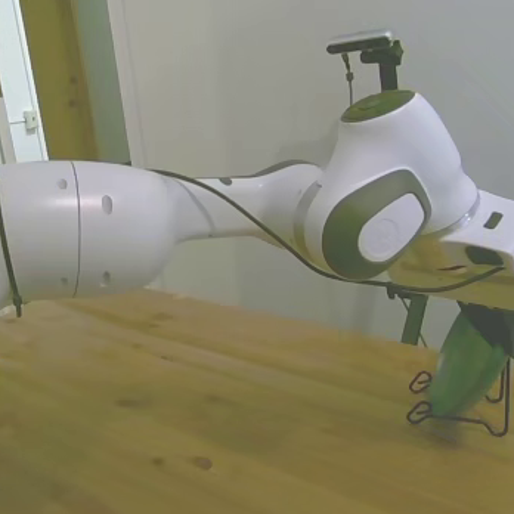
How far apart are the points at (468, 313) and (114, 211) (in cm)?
44.5
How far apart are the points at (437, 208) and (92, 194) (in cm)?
32.0
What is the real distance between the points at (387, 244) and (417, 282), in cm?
18.9
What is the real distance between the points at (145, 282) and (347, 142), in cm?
22.0
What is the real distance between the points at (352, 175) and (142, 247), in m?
0.202
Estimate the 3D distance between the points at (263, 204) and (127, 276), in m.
0.209
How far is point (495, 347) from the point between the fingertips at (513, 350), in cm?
2.0
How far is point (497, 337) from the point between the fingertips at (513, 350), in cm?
2.9
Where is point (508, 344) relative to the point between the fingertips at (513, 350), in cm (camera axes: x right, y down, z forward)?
-1.8, -1.2, -2.2
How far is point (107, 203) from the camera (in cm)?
41.3
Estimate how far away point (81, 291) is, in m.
0.427
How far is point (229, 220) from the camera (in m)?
0.581
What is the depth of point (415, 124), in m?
0.499
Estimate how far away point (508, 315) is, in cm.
60.1
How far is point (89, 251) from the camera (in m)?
0.407
